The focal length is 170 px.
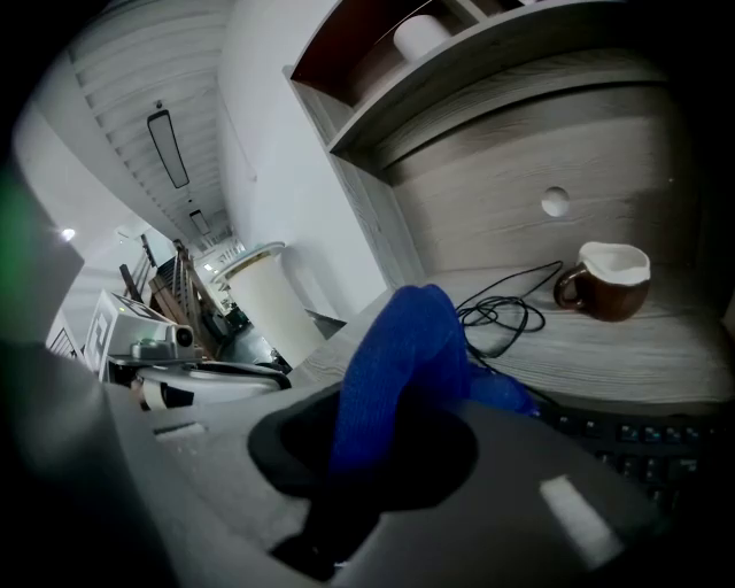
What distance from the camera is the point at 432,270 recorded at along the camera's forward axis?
428 mm

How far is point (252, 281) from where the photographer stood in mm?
768

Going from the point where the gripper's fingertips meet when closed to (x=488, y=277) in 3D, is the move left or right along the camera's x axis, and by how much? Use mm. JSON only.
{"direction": "right", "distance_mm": 242}

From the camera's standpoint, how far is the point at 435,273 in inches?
16.50

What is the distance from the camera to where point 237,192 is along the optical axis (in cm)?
150.7

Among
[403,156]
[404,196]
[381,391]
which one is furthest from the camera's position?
[404,196]

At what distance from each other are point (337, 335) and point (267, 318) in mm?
704

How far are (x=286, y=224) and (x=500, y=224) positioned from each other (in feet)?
3.729

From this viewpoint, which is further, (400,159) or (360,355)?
(400,159)

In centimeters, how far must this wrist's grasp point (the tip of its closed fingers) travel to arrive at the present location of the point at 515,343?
17.8

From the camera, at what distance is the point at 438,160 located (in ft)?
0.886

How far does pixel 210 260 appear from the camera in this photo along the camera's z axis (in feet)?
10.260

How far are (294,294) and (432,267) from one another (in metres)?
0.881

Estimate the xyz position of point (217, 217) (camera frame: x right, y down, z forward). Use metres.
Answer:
(-3.205, -1.646, 2.809)

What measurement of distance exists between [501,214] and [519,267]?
0.108 metres

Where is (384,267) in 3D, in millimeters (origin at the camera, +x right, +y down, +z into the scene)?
(32, -58, 354)

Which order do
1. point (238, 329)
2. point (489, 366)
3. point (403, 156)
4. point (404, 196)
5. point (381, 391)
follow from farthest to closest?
1. point (238, 329)
2. point (404, 196)
3. point (403, 156)
4. point (489, 366)
5. point (381, 391)

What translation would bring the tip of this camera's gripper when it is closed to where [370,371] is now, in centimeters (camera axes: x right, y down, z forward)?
(0.8, -1.9, -3.3)

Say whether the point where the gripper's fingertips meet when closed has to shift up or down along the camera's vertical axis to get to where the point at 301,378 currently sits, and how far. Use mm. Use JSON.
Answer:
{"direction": "down", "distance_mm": 96}

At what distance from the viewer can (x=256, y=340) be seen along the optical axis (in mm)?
2212

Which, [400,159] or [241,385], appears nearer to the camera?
[241,385]

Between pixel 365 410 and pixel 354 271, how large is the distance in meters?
0.745

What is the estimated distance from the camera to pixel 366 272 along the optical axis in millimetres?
729

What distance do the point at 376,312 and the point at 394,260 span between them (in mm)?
123

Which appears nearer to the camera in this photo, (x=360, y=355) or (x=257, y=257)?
(x=360, y=355)

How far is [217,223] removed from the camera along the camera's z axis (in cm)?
288.3

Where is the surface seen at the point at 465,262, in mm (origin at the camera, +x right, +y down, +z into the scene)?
(218, -73, 355)
